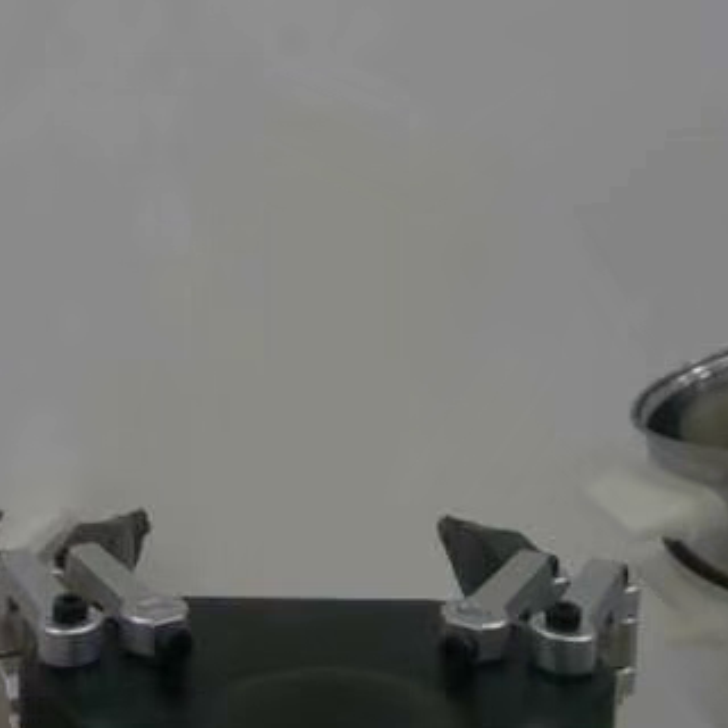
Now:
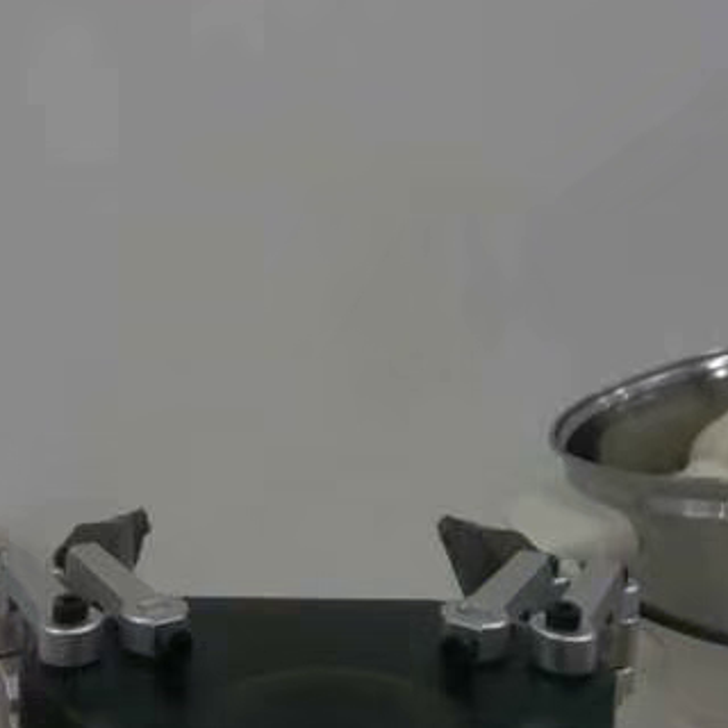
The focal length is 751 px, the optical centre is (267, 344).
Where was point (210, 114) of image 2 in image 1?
[270, 106]
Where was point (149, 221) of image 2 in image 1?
[212, 214]
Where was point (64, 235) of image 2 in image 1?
[130, 230]
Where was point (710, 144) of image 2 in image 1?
out of view
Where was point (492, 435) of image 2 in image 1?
[560, 417]
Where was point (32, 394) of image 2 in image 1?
[103, 386]
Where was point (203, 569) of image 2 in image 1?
[274, 554]
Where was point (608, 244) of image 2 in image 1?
[676, 222]
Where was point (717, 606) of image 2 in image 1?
out of view
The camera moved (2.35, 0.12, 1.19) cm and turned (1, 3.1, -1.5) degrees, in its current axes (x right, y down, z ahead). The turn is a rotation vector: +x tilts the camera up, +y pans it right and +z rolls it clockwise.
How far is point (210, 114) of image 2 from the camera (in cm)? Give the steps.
Same point in image 1: (270, 106)
Lens distortion: small
Corrected for the turn = (270, 106) rotated by (-1, -3.1, 1.5) degrees = (235, 120)
Shift in x = 235 - 210 = 25 px
Pixels from centre = 235 - 267 = -32 px
Depth = (focal length * move right - pixels from centre * move ahead) / shift = (751 * 2.35 - (-32) * 1.19) / 25 = (1764.85 - (-38.08)) / 25 = 1802.93 / 25 = 72.1 cm
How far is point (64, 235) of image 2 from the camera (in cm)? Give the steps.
Same point in image 1: (130, 230)
Lens distortion: small
Corrected for the turn = (130, 230) rotated by (-1, -3.1, 1.5) degrees = (91, 238)
Shift in x = 91 - 64 = 27 px
Pixels from centre = 91 - 267 = -176 px
Depth = (focal length * move right - pixels from centre * move ahead) / shift = (751 * 2.35 - (-176) * 1.19) / 27 = (1764.85 - (-209.44)) / 27 = 1974.29 / 27 = 73.1 cm
